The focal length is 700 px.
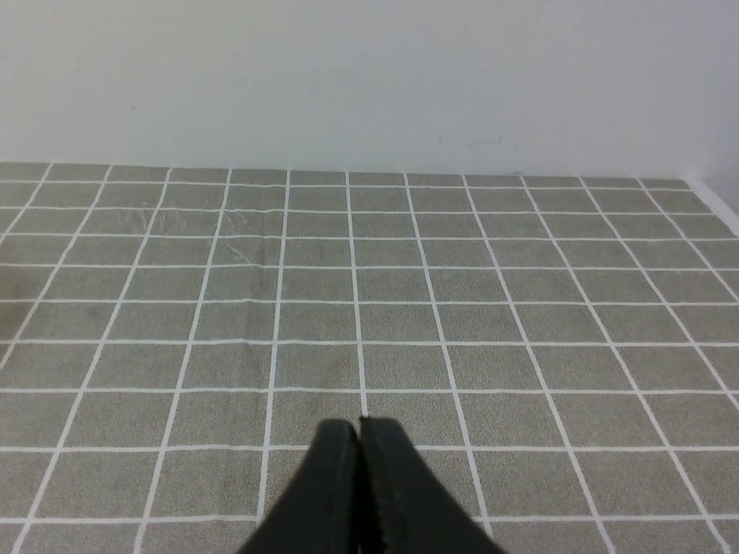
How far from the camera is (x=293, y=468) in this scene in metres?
0.321

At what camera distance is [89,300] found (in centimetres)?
41.8

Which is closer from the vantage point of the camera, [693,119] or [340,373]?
[340,373]

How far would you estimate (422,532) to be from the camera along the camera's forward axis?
0.260 ft

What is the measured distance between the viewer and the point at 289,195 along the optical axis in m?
0.545

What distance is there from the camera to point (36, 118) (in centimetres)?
54.3

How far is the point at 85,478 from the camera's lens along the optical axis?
0.308m

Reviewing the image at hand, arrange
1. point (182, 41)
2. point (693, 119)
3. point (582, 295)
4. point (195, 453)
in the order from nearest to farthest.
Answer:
point (195, 453)
point (582, 295)
point (182, 41)
point (693, 119)

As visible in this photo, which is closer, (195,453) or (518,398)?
(195,453)

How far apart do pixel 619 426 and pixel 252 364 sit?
193 millimetres

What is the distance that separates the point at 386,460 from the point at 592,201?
506mm

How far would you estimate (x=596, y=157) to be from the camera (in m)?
0.590

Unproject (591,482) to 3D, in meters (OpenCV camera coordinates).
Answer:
(0.102, 0.095, 0.328)

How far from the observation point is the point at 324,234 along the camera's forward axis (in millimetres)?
498

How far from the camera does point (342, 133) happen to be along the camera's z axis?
0.564 metres

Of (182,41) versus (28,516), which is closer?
(28,516)

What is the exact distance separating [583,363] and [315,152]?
0.284 metres

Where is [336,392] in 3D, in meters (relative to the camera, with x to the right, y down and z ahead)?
(-0.018, 0.061, 0.364)

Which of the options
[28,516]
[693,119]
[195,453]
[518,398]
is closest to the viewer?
[28,516]

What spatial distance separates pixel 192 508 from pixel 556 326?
0.238m

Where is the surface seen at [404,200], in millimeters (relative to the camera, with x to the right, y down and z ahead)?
(27, -60, 549)

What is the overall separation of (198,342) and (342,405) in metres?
0.094

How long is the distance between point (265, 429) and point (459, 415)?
0.099 metres
